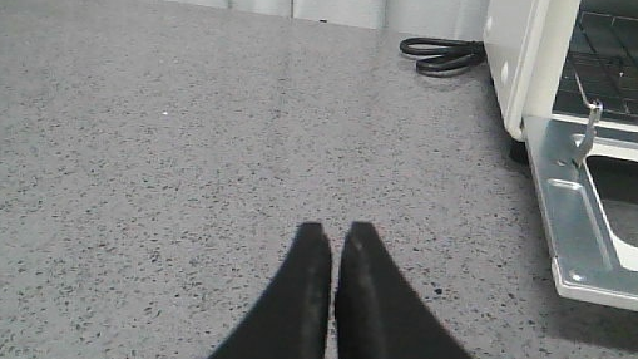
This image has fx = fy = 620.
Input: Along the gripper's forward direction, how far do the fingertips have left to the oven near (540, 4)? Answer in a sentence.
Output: Depth-wise, along the approach, the oven near (540, 4) lies in front of the fingers by 27 centimetres.
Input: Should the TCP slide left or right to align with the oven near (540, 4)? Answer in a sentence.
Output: In this image, the oven near (540, 4) sits on the gripper's right.
